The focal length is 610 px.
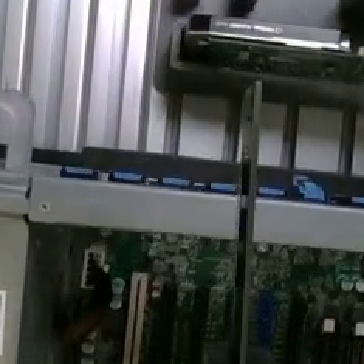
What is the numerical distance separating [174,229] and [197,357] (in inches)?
7.14

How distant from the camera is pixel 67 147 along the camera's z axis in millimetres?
401

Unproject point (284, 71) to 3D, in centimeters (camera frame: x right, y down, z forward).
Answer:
(6.3, -6.8, 37.7)

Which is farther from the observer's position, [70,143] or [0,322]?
[70,143]

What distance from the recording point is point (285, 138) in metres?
0.411

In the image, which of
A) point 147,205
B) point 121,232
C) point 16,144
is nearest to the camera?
point 147,205

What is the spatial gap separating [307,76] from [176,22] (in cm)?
9.3

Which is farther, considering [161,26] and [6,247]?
[161,26]

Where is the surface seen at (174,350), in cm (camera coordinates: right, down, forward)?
(-0.5, 10.9, 39.1)

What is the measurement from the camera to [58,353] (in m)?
0.363

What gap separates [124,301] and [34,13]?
19.6cm

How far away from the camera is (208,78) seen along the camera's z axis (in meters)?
0.404

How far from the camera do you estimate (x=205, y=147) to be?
1.337ft

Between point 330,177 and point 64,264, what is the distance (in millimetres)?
177

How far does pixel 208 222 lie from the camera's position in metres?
0.238

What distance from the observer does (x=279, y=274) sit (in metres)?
0.393

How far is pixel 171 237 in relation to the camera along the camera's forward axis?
0.389 meters

